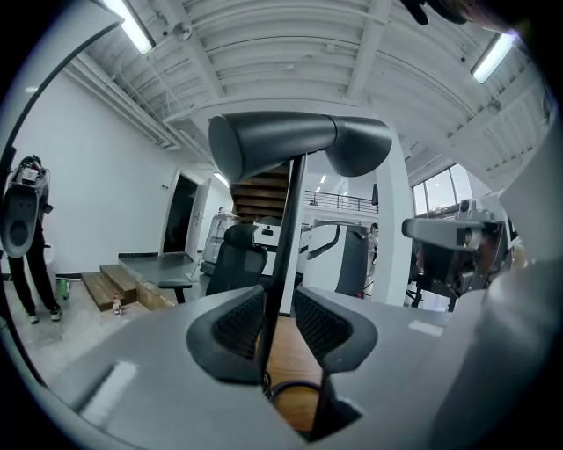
In camera coordinates, the spot at pixel (207,281) has a depth of 1.77 meters.
When the spot at pixel (223,279) and the spot at pixel (170,235) are compared by camera distance, the farther is the spot at pixel (170,235).
The distance between the camera and the spot at pixel (179,169) comes out to 2.64 meters.
Seen from the camera, the spot at pixel (164,171) lies at a depth of 2.24 meters.
The range from the camera to the spot at pixel (265,99) is 1.27 meters.
